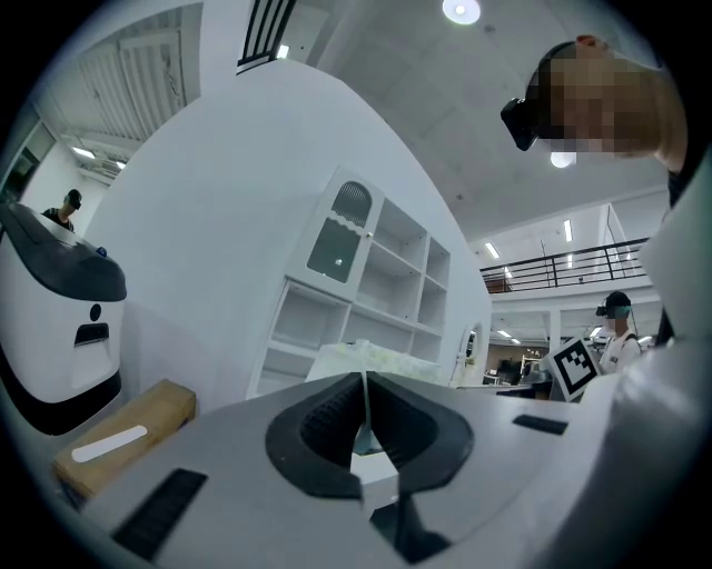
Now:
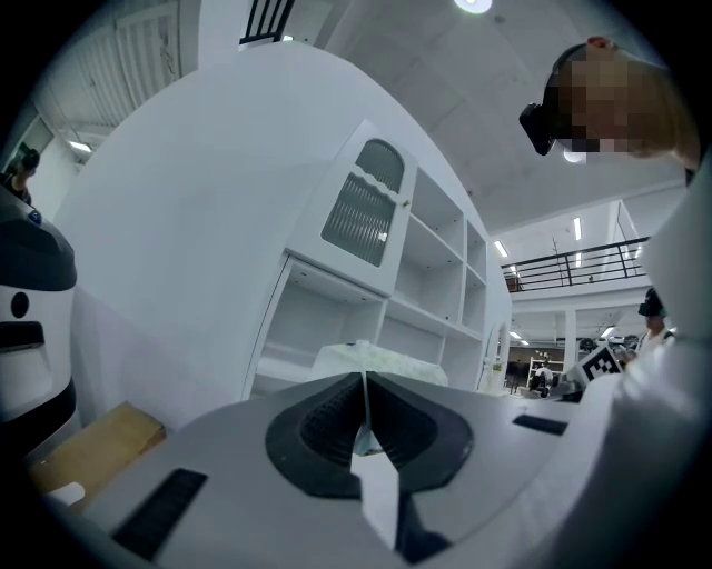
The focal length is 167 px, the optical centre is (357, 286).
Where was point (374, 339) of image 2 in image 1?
[342, 329]
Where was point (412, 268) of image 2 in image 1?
[383, 277]
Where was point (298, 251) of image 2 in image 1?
[293, 276]
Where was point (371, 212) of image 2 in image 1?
[342, 244]
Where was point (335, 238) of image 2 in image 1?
[316, 266]
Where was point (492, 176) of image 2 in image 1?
[482, 180]
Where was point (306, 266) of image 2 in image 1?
[298, 284]
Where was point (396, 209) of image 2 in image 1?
[361, 240]
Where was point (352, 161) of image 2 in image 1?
[329, 205]
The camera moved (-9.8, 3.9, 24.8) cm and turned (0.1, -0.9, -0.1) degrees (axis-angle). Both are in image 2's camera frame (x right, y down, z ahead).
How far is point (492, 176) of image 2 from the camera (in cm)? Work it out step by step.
Match in image 1: (482, 180)
Lens distortion: too large to triangulate
Depth by eye ~ 362.4 cm
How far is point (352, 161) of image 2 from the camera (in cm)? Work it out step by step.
Match in image 1: (329, 205)
Lens distortion: too large to triangulate
Depth by eye ~ 44.9 cm
